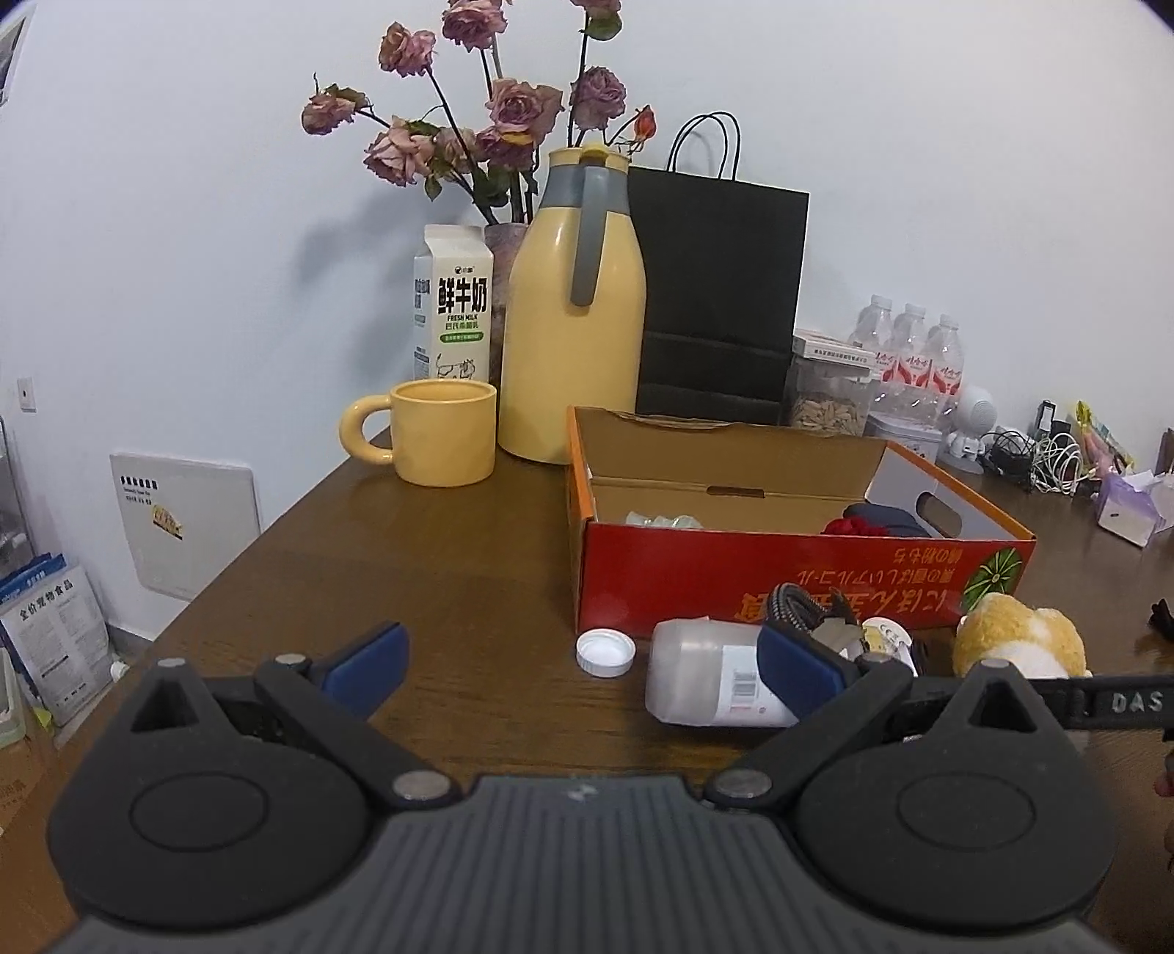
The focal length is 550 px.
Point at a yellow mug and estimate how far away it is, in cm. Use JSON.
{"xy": [440, 433], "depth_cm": 44.2}
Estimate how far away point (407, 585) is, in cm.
31.9
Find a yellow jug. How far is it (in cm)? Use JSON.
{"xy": [576, 323], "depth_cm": 47.5}
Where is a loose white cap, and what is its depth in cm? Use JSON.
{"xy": [605, 652], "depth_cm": 26.7}
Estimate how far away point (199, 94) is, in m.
0.58
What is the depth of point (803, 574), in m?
0.28
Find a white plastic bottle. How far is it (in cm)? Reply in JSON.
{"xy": [704, 682], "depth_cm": 18.8}
